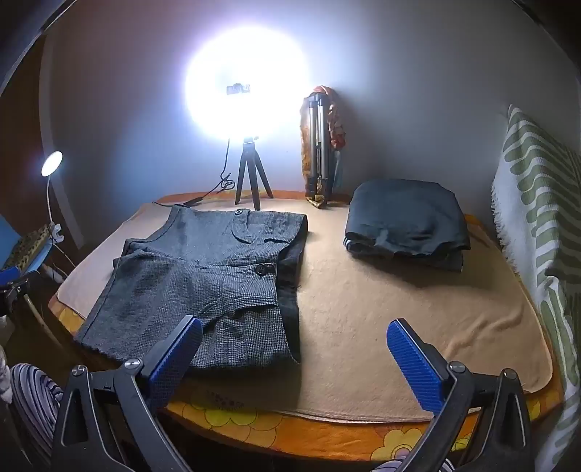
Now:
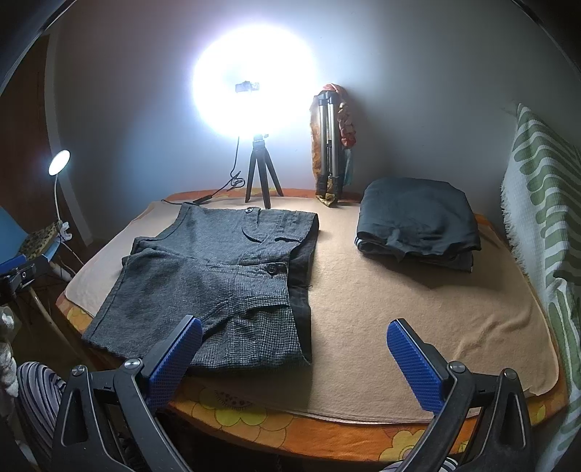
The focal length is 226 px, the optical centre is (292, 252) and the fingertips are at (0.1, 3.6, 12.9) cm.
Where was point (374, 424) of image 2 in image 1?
[365, 423]
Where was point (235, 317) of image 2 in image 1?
[224, 318]
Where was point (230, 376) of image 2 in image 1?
[219, 376]
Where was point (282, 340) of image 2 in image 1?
[270, 339]
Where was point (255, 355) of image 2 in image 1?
[243, 354]
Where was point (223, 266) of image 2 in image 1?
[212, 267]
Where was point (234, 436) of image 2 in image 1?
[225, 437]
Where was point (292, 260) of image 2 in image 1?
[281, 261]
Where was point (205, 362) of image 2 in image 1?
[194, 362]
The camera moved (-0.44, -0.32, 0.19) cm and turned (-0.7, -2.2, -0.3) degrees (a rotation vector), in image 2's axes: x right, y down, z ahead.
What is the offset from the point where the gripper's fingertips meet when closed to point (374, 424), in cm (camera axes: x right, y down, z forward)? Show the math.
Same point in image 1: (365, 423)
Lens distortion: too large to triangulate
Estimated depth ≈ 17.5 cm
Right of the camera ≈ 8.7 cm
Down from the camera ≈ 18.3 cm
Offset = (right, down, depth) - fingertips = (8.7, 18.3, 17.5) - (0.1, 3.6, 12.9) = (8.6, 14.7, 4.6) cm
Is that point where the fingertips would close? no
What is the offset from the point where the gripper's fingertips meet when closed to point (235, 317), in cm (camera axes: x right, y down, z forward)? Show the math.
Same point in image 1: (224, 318)
Lens distortion: small
Corrected for the turn = (224, 318) rotated by (0.7, 2.2, 0.3) degrees = (233, 314)
Disparity in y = 314 - 317 = -3 px, too small to triangulate
Estimated depth ≈ 26.3 cm
Right of the camera ≈ -7.0 cm
Down from the camera ≈ 8.1 cm
Offset = (right, down, depth) - fingertips = (-7.0, 8.1, 26.3) - (0.1, 3.6, 12.9) = (-7.1, 4.5, 13.4) cm
Is that point where the fingertips would close? no
